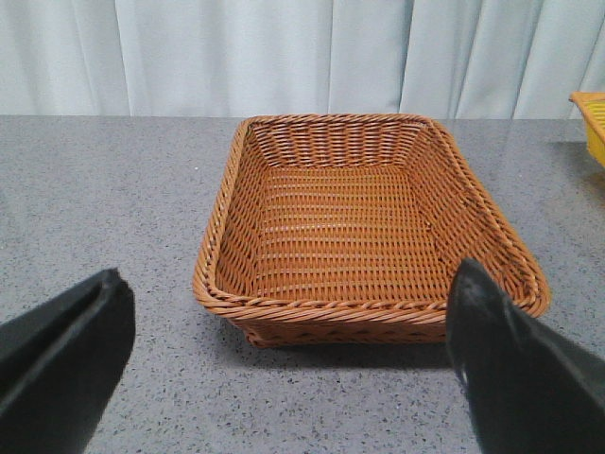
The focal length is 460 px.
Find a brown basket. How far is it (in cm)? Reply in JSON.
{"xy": [347, 218], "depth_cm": 48.2}
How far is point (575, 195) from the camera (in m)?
0.551
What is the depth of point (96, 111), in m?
0.737
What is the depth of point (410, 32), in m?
0.676
